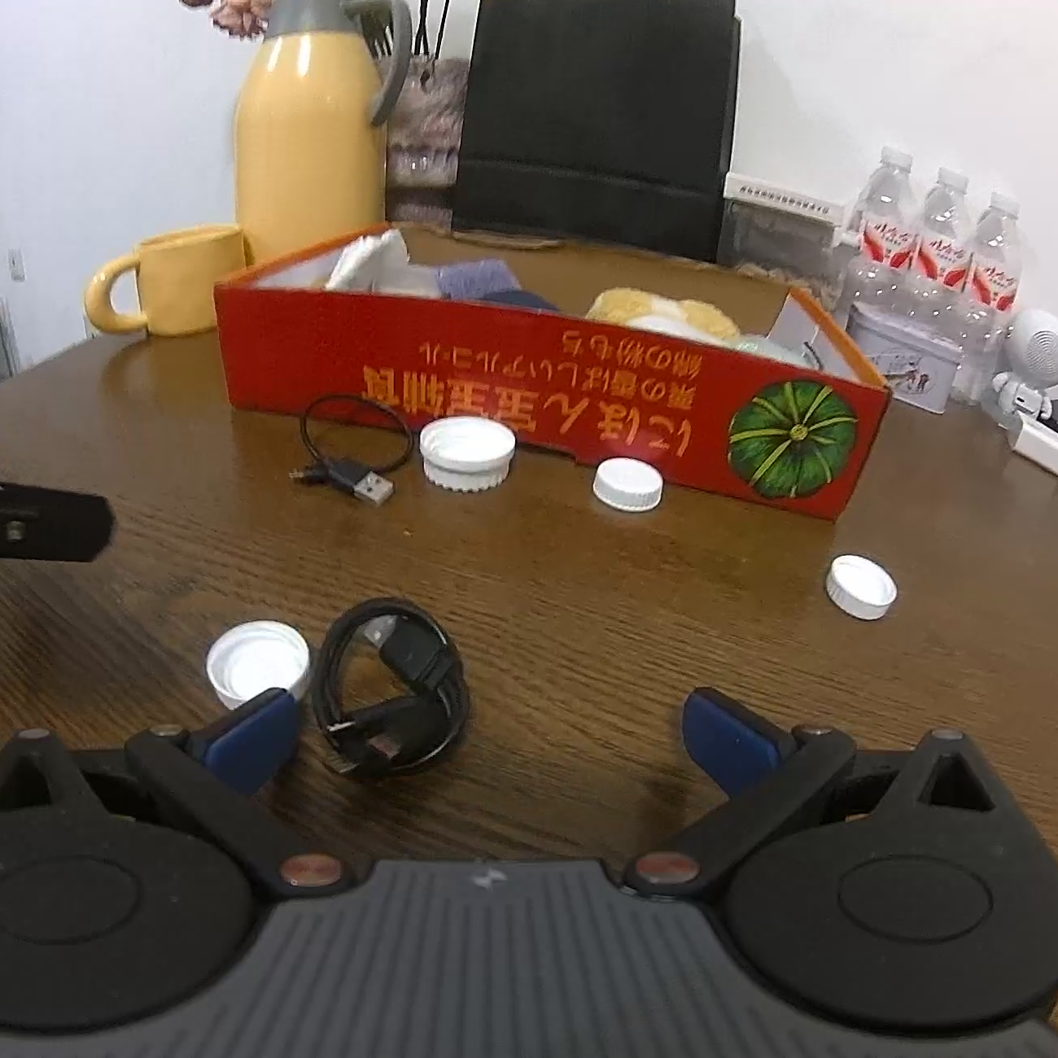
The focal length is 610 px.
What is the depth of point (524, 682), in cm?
17.7
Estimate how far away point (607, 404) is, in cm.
25.6
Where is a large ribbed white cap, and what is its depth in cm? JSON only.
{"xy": [468, 452], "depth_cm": 25.1}
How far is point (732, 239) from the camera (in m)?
0.46
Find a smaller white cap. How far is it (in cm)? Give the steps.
Pixel: (627, 485)
Edge pixels: (593, 478), (663, 492)
Apparent size = sqrt((663 - 593)^2 + (492 - 478)^2) = 71 px
True size ≈ 3.0 cm
Depth = focal length * true size / apparent size = 610 * 3.0 / 71 = 25.8 cm
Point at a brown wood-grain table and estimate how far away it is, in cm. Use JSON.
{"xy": [576, 619], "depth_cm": 19.8}
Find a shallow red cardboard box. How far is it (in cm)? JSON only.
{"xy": [544, 391], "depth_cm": 26.1}
